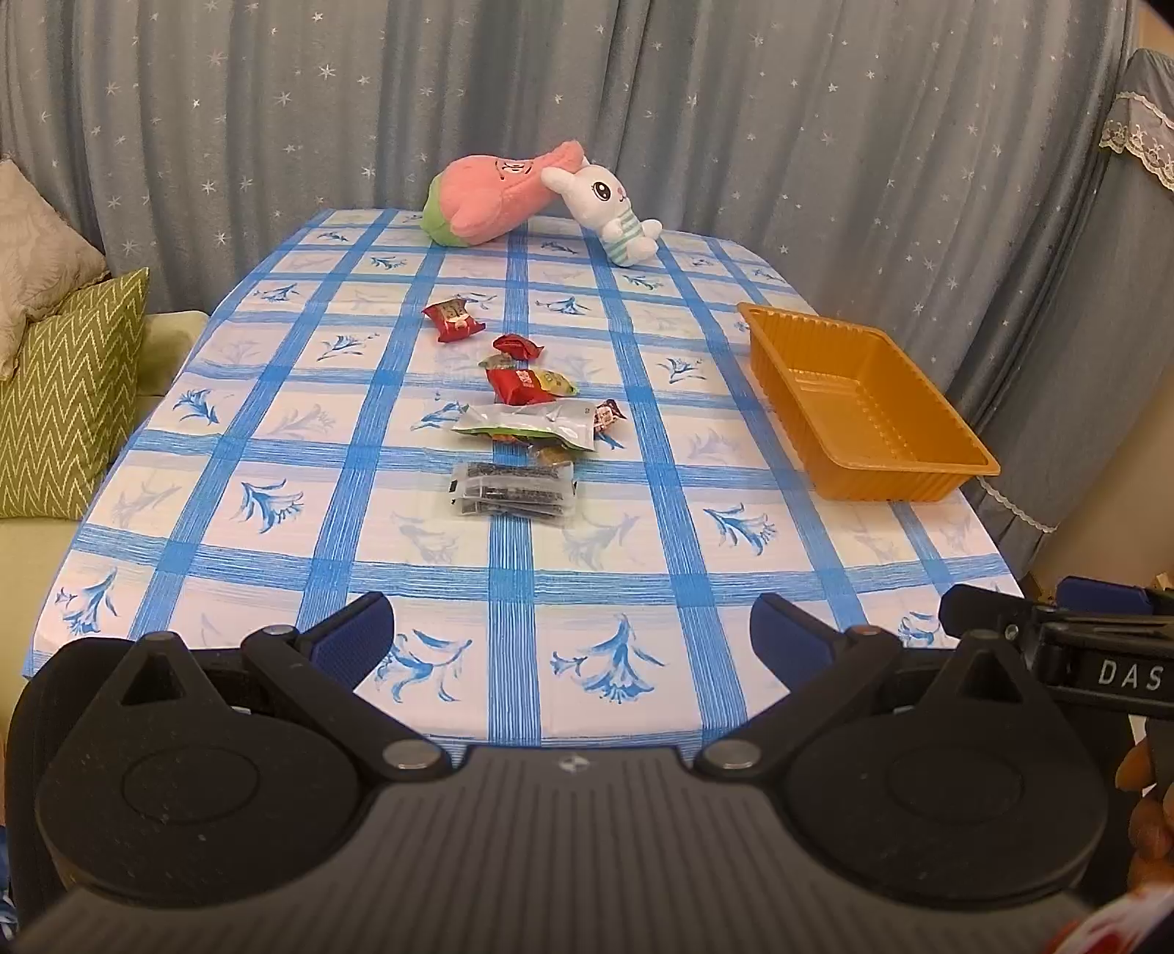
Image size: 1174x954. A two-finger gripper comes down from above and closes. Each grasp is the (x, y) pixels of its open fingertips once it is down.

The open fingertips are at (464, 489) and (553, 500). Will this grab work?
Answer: No

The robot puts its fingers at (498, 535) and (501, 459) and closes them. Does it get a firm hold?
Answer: Yes

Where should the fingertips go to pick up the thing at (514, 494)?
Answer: [[524, 541], [536, 460]]

